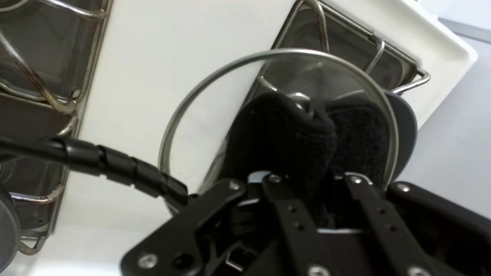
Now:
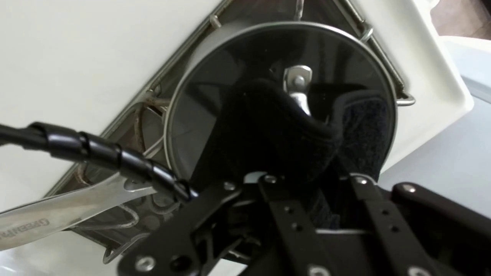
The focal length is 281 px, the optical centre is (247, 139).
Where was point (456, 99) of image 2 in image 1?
[462, 56]
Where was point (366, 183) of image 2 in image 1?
on the gripper
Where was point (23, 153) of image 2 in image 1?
[152, 217]
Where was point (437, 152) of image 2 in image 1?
[457, 99]
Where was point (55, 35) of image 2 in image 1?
[155, 134]
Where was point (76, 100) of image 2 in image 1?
[179, 169]
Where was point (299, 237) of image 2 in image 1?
on the gripper
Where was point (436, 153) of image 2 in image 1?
[457, 100]
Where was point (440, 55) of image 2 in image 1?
[440, 32]
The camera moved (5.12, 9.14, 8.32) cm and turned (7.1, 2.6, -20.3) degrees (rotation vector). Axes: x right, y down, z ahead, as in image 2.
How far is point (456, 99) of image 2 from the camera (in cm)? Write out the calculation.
In image 1: (462, 56)
Lens distortion: small
Without the rotation = (462, 56) rotated by (-7.1, -2.6, 20.3) degrees = (449, 167)
Parallax in y = 167 - 99 = 68 px
Pixels from centre = 167 - 139 = 28 px
Depth = (focal length * move down - pixels from centre * move ahead) / parallax = (281 * 9.14 - 28 * 8.32) / 68 = (2568.34 - 232.96) / 68 = 2335.38 / 68 = 34.3 cm
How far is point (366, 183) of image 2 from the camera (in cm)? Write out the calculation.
In image 1: it moves with the camera, so can't triangulate
Depth by eye ≈ 12.6 cm
